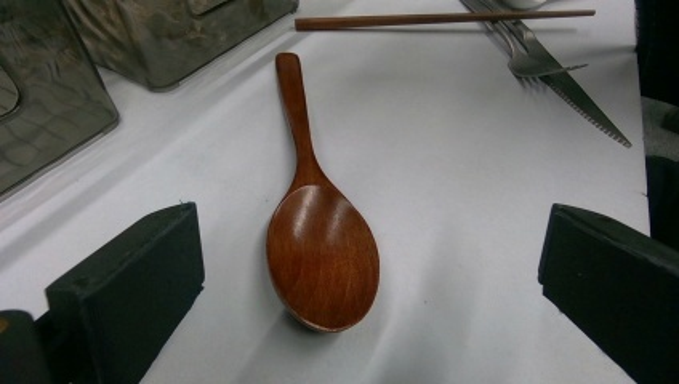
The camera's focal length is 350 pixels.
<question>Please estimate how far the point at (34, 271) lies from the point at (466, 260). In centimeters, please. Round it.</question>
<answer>17 cm</answer>
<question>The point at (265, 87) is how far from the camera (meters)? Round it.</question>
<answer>0.21 m</answer>
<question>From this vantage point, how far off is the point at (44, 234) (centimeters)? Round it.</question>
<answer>14 cm</answer>
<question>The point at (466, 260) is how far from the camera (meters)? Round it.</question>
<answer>0.15 m</answer>
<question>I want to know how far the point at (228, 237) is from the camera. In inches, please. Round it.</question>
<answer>6 in</answer>
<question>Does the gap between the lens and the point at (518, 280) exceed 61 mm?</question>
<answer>yes</answer>
